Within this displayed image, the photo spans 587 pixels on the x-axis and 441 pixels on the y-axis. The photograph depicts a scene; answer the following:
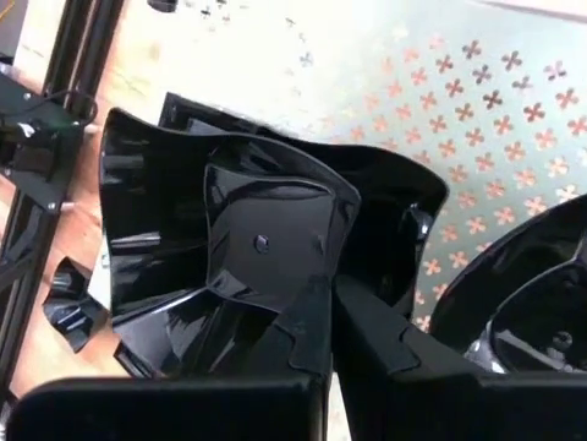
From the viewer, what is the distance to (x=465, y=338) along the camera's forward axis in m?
0.145

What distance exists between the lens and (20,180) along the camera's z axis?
517 millimetres

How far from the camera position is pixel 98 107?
1.566ft

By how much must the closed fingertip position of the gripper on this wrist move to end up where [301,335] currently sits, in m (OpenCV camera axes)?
(-0.010, 0.001, -0.040)

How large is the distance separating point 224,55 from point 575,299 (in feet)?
0.645

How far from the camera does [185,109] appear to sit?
20.9 centimetres

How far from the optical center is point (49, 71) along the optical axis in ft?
1.616

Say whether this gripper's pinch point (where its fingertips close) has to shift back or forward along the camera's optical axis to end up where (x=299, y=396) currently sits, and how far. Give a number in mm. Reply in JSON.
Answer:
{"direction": "back", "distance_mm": 75}

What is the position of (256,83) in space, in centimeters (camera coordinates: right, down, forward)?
(-2.0, -7.2, 20.9)

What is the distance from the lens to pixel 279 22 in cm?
20.2

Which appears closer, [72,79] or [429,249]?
[429,249]

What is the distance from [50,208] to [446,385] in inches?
21.82

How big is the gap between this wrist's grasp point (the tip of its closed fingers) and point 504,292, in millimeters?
73

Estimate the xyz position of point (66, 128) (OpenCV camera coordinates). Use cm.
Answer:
(-27.2, -11.0, 47.2)

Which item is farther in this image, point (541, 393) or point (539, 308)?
point (539, 308)

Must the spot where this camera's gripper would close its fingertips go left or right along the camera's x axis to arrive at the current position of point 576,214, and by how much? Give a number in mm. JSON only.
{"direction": "right", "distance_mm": 83}

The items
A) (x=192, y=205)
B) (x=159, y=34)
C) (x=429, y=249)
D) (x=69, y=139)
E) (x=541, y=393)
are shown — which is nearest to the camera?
(x=541, y=393)

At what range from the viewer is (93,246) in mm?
493

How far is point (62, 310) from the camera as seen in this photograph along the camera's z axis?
1.551 feet

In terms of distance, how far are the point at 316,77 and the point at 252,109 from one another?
38 millimetres

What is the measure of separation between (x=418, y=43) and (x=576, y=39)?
0.058 metres

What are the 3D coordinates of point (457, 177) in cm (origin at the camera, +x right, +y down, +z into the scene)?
(6.9, -1.8, 16.5)

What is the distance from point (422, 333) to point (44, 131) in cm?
52.9

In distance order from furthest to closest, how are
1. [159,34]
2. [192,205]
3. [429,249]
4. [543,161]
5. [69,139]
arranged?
1. [69,139]
2. [159,34]
3. [429,249]
4. [543,161]
5. [192,205]

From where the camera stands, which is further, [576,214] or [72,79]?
[72,79]

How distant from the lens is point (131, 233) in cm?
12.8

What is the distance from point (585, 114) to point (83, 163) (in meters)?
0.513
